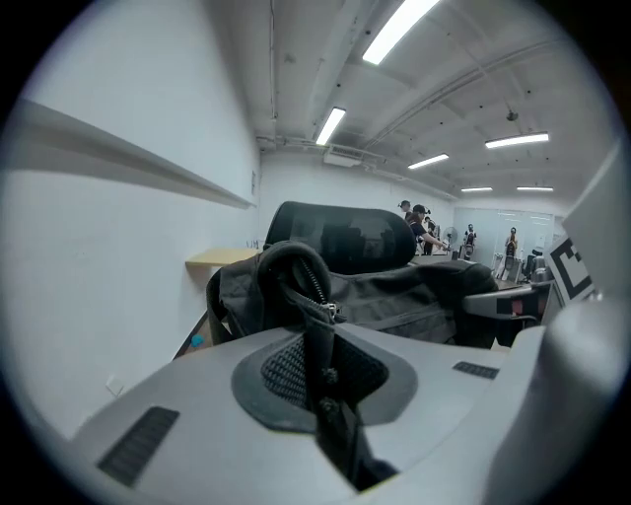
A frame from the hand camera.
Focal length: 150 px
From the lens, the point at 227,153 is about 1.5 meters away.
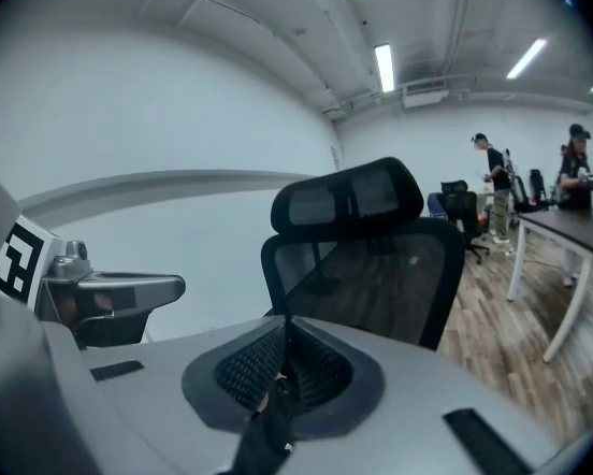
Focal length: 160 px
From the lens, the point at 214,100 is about 1.1 meters away.
